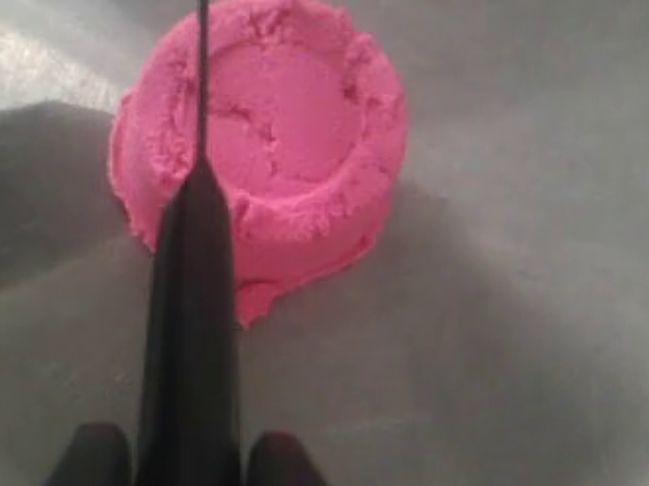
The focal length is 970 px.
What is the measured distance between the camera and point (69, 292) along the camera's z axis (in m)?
0.233

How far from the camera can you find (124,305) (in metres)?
0.234

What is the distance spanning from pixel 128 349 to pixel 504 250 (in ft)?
0.332

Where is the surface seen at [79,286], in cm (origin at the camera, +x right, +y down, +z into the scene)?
(-6.0, 1.1, 23.4)

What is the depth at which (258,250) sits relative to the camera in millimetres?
206

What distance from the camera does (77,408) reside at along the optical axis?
22.4cm

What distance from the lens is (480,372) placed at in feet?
0.818

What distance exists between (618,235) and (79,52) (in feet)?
0.490

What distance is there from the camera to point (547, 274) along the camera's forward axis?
26.1 centimetres

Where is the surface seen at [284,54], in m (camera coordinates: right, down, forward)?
(-0.009, -0.041, 0.213)

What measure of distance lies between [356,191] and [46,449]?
0.306 feet

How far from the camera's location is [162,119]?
8.24 inches

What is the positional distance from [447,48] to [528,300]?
73 mm

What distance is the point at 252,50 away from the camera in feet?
0.697

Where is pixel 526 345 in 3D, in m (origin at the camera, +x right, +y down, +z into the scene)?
(0.050, 0.026, 0.254)

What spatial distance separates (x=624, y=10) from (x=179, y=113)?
14.5 centimetres

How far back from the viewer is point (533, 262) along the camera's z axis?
262 millimetres

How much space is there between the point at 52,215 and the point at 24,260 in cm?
1.4
